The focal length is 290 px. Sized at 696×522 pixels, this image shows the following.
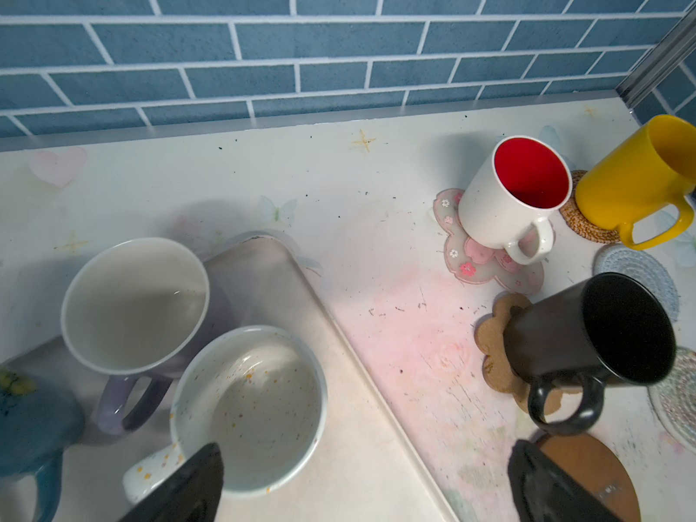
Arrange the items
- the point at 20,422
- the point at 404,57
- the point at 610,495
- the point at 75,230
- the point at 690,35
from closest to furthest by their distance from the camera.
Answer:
the point at 20,422 → the point at 610,495 → the point at 75,230 → the point at 404,57 → the point at 690,35

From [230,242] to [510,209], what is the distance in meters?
0.281

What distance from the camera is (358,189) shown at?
1.166 feet

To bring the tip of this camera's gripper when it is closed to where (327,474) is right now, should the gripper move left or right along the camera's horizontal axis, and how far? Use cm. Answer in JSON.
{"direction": "left", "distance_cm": 2.3}

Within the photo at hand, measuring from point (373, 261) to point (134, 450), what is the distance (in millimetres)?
258

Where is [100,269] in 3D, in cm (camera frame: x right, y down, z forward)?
(-16.9, 0.6, 21.2)

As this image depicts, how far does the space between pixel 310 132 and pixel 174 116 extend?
160mm

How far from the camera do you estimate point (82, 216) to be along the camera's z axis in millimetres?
310

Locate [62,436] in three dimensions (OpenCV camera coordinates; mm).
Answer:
(-205, 119, 217)

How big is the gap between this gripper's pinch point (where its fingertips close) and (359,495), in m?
0.195

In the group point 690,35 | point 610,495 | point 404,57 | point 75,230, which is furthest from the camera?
point 690,35

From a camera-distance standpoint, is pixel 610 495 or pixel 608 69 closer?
pixel 610 495

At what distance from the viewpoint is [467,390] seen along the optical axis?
0.911 feet

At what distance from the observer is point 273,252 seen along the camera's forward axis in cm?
31.3

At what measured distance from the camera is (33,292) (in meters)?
0.278

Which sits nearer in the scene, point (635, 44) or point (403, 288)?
point (403, 288)

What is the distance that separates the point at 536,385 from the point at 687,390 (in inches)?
7.97

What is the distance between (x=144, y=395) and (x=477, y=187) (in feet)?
1.110

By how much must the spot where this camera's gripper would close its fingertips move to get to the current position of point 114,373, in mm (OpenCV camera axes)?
(-146, 8, 90)

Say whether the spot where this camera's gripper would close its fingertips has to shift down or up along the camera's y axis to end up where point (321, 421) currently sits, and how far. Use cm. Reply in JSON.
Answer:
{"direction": "down", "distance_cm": 3.5}

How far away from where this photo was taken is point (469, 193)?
31.8 cm

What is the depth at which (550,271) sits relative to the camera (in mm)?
338

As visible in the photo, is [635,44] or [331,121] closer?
[331,121]

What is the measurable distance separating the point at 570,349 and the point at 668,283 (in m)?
0.272

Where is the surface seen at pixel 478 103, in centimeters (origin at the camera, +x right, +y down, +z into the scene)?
(20.8, -23.2, 46.4)

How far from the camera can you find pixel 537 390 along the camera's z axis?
253mm

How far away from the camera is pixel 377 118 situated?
40.2 cm
